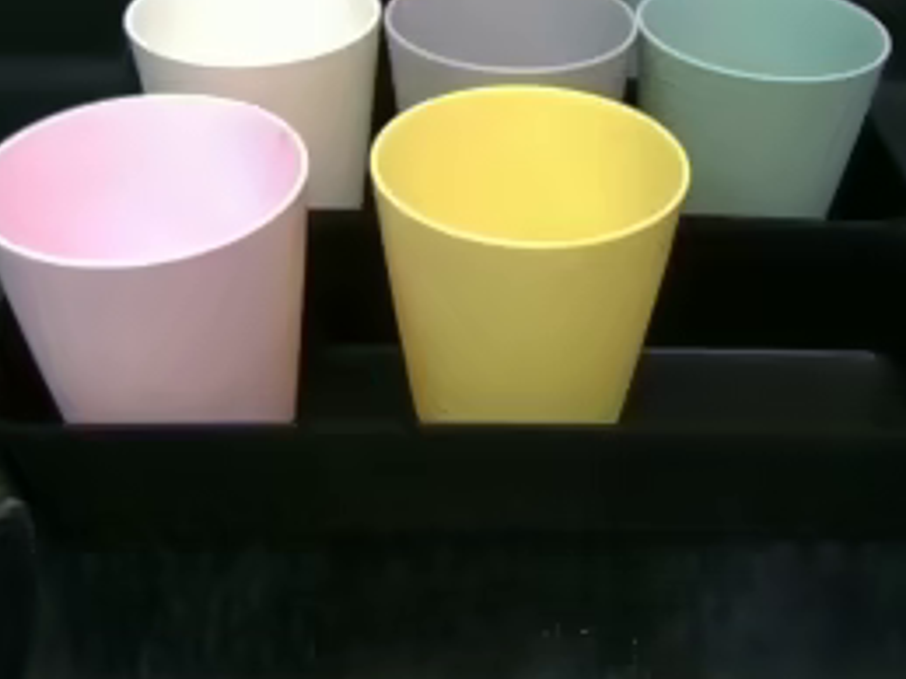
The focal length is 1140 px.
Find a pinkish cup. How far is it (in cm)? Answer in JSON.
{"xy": [138, 197], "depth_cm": 29.8}
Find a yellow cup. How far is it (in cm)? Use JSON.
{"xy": [526, 173], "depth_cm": 30.5}
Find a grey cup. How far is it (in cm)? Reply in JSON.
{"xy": [487, 26], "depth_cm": 38.2}
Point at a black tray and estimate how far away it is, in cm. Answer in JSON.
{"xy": [869, 456], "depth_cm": 27.6}
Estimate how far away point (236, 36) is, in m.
0.381
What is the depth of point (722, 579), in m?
0.282
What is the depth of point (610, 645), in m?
0.264
